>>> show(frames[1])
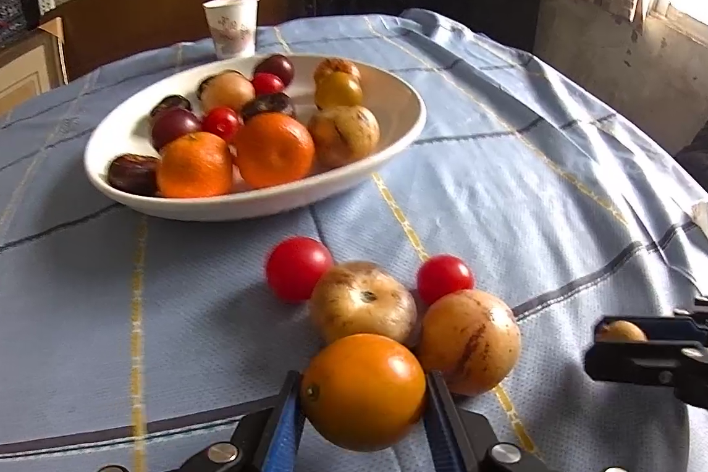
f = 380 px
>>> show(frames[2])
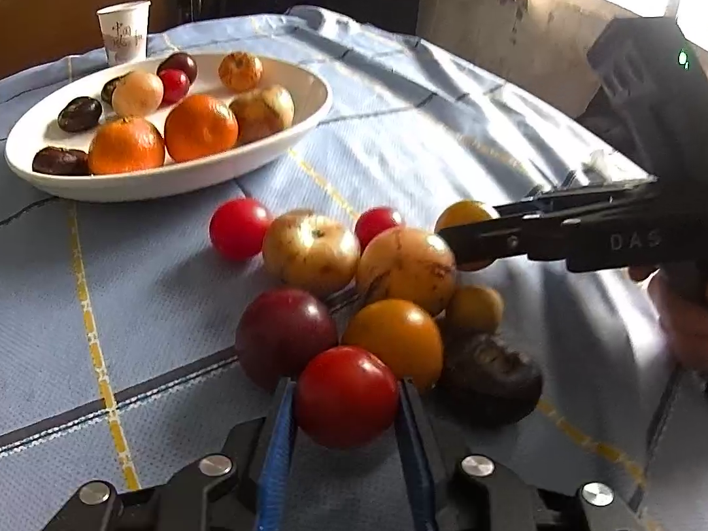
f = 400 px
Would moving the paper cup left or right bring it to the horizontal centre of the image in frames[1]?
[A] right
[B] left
[A] right
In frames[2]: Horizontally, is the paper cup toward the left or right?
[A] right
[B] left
[B] left
